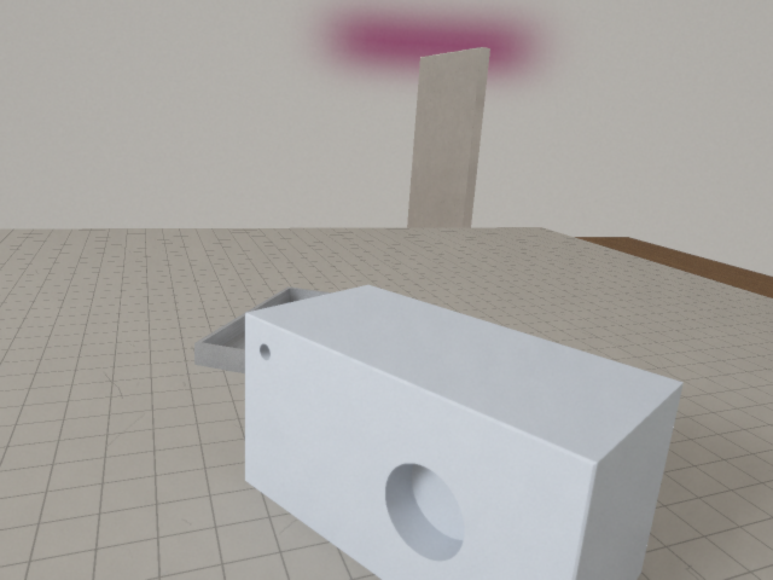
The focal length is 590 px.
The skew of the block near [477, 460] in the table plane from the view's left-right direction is 42°.
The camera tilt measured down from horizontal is 16°.
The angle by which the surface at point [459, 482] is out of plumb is 0°.
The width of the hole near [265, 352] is 0.5 centimetres.
